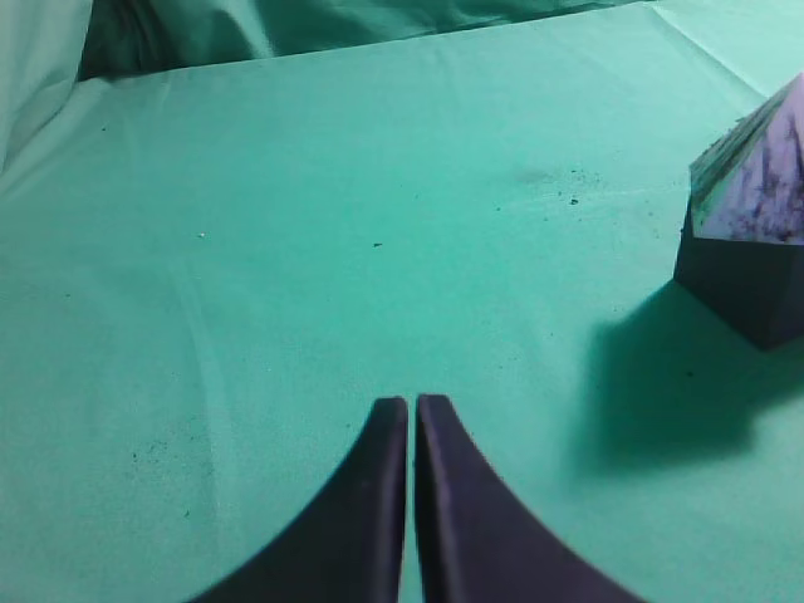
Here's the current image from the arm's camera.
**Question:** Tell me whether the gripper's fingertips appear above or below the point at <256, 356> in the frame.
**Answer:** below

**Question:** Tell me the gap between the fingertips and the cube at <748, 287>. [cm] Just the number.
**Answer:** 22.2

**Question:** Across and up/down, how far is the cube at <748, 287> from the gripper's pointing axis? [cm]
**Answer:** right: 15.1, down: 3.0

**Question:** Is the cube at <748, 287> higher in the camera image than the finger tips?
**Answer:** yes

